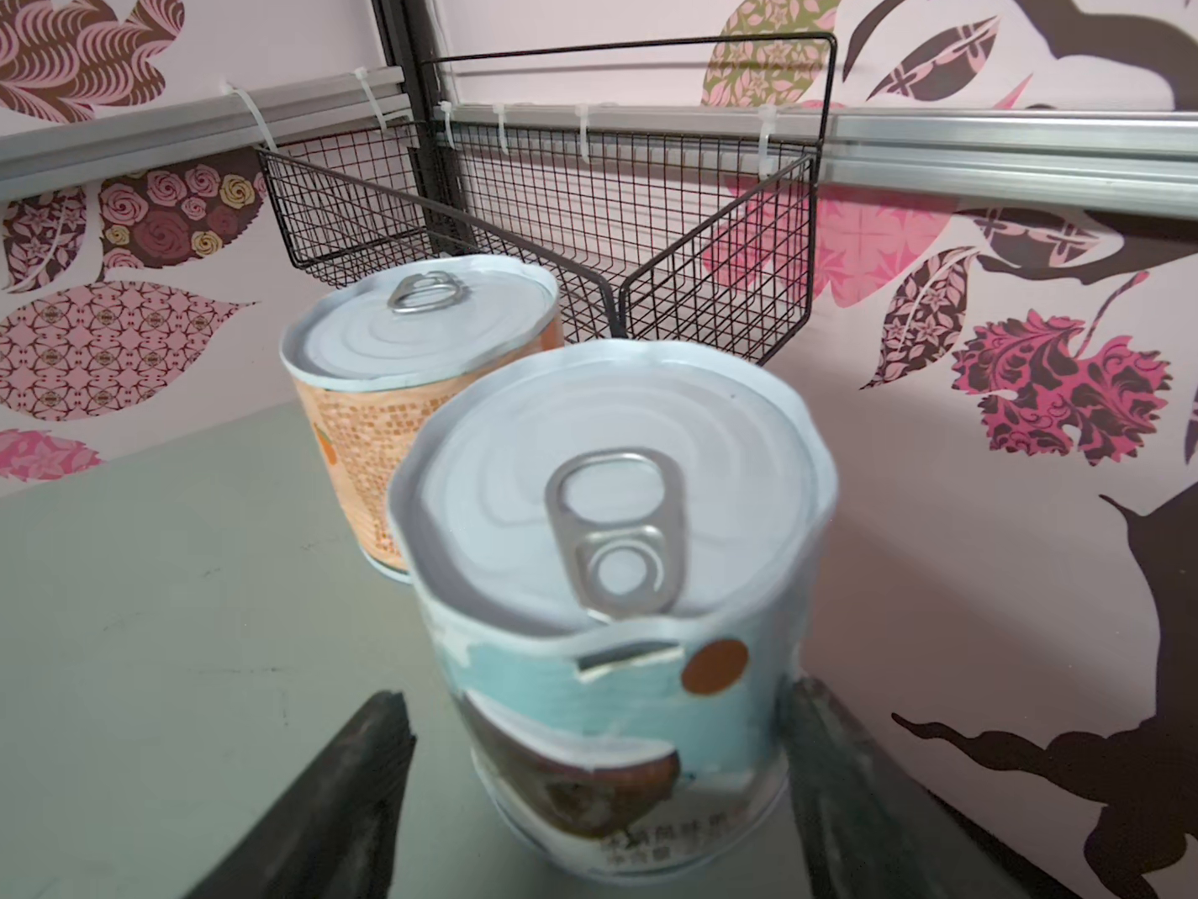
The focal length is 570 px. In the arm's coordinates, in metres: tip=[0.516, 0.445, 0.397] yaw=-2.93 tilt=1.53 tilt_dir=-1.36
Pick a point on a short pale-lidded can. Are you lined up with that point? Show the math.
Short pale-lidded can: at (614, 491)
Going straight down, the gripper lands at: (588, 712)
Error right in the picture ≈ 0.007 m
Error up in the picture ≈ 0.014 m
Picture right, in the arm's axes = (cos(yaw), sin(yaw)) = (cos(-2.93), sin(-2.93)) = (-0.978, -0.210)
Picture up, in the arm's axes = (-sin(yaw), cos(yaw)) = (0.210, -0.978)
Move = error right × picture right + error up × picture up = 0.007 × (-0.978, -0.210) + 0.014 × (0.210, -0.978) = (-0.004, -0.015) m
Goal = tip + move = (0.516, 0.445) + (-0.004, -0.015) = (0.512, 0.430) m
Length of the move = √((-0.004)² + (-0.015)²) = 0.016 m
Lined up (within 0.02 m)? 0.016 < 0.02, so yes
